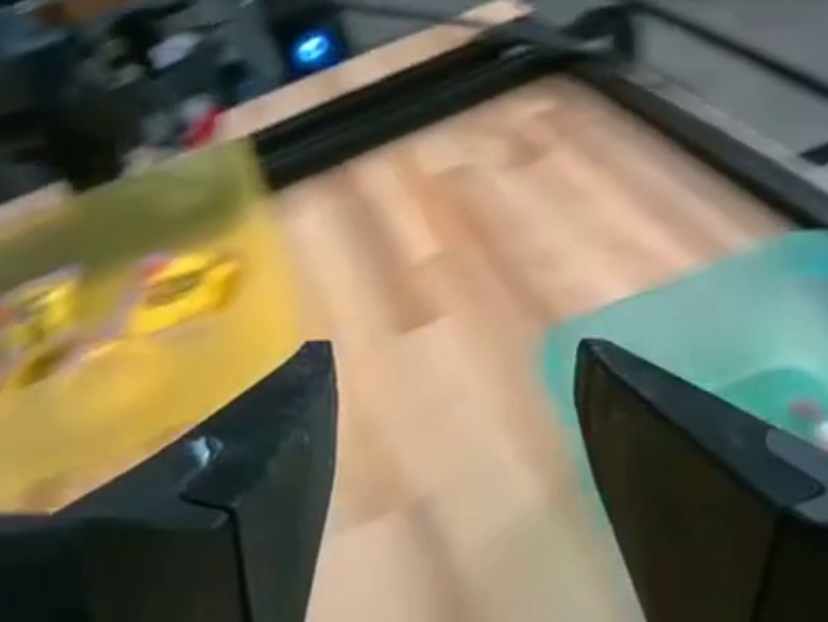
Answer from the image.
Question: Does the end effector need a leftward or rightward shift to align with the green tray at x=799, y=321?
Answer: right

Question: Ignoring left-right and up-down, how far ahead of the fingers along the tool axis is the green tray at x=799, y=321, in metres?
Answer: 0.156

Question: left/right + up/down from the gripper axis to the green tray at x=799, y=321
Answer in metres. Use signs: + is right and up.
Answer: (0.150, -0.065)

